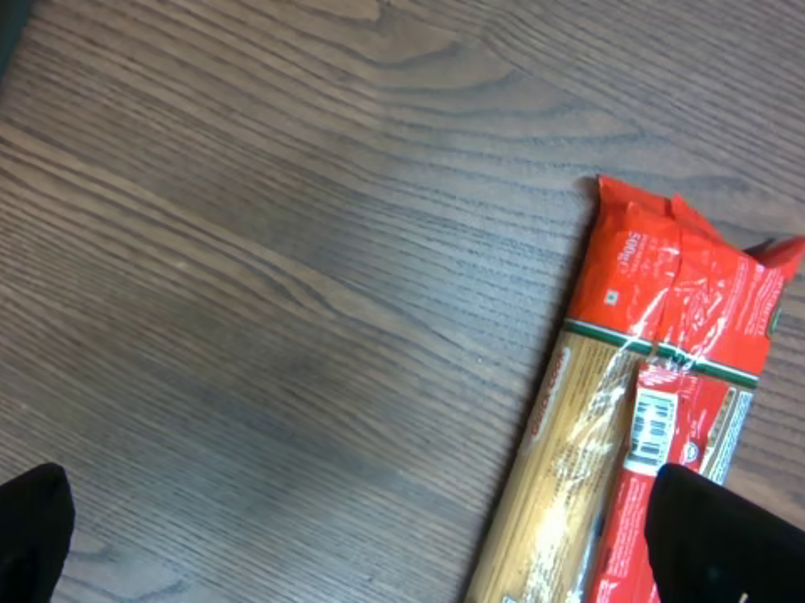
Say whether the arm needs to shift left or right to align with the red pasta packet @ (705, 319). right
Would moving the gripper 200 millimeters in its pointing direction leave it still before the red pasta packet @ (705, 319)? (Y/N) N
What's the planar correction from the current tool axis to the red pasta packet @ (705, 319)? right: 141 millimeters, down: 28 millimeters
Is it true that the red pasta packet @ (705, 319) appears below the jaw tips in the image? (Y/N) N
